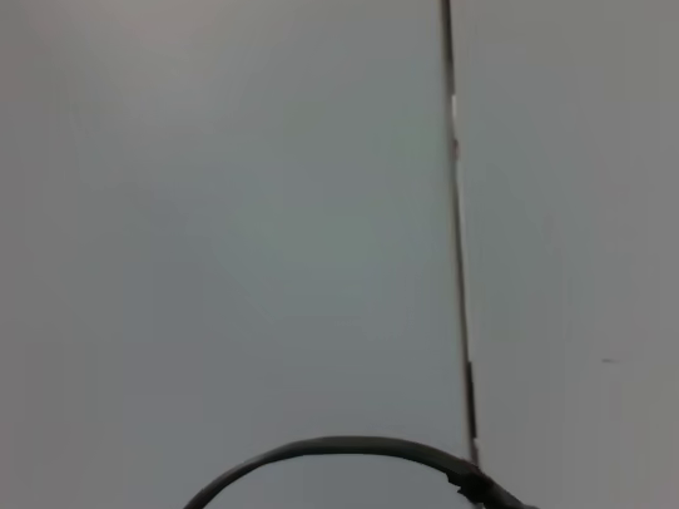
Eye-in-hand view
Operator: What's the range from the camera to the spot at pixel (x=330, y=252)? Tell me briefly.
Robot: Somewhere near 46.2 cm.
Operator: What's the range from the camera to the spot at pixel (x=395, y=0)? Tell me briefly.
Robot: Somewhere near 46.5 cm.
Operator: What's the range from the camera to the spot at pixel (x=543, y=74)? Tell me briefly.
Robot: Somewhere near 43.7 cm.
Operator: What's the range from the camera to the spot at pixel (x=95, y=489)? Tell me briefly.
Robot: Somewhere near 49.4 cm.
Operator: What's the range from the camera to the spot at pixel (x=216, y=94)? Tell me briefly.
Robot: Somewhere near 49.2 cm.
Operator: What's the range from the camera to the spot at pixel (x=134, y=480)? Tell me briefly.
Robot: Somewhere near 48.7 cm.
Operator: Guess how far the spot at pixel (x=620, y=330) is from the lens. Tell me briefly.
Robot: Roughly 41.3 cm from the viewpoint.
Operator: What's the length of the vector from the spot at pixel (x=395, y=0) to the spot at pixel (x=216, y=94)? Tell me briefly.
Robot: 12.8 cm
